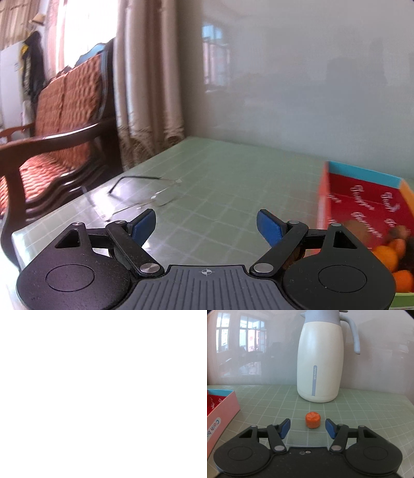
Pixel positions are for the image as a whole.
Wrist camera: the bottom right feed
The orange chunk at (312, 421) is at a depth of 6.7 in.
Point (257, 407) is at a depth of 9.1 in.
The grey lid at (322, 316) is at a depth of 6.3 in.
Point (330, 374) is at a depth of 8.7 in.
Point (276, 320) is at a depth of 10.0 in.
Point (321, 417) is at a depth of 8.3 in.
